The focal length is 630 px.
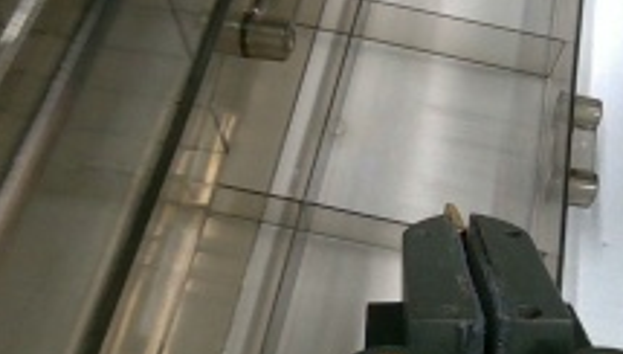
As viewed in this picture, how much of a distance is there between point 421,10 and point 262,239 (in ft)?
0.323

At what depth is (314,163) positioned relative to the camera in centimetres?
19.3

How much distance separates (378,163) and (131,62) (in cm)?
10.3

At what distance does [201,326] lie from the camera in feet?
0.563

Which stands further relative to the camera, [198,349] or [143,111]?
[198,349]

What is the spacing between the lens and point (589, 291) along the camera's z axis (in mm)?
168

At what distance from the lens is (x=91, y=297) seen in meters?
0.100

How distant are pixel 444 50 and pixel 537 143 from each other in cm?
4.5

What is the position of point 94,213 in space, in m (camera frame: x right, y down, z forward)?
(-0.031, 0.006, 0.098)

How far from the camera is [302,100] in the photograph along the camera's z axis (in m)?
0.204

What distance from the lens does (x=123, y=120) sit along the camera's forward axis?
4.03 inches

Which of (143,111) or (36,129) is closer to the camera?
(36,129)

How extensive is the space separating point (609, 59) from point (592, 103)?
0.035 meters

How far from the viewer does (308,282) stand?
175mm

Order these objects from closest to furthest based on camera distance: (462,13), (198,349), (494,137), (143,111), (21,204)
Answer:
(21,204) < (143,111) < (198,349) < (494,137) < (462,13)

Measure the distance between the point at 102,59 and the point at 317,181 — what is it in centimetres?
10.4

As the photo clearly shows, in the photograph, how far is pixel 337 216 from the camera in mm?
185

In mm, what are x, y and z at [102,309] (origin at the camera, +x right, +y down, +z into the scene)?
(-32, 21, 104)

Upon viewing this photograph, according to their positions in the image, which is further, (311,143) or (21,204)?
(311,143)

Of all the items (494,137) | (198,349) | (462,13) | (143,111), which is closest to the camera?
(143,111)

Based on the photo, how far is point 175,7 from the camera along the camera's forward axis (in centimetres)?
11.3

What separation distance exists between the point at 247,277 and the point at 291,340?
2.2cm

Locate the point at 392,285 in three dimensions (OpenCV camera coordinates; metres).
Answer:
(0.023, 0.030, 0.174)
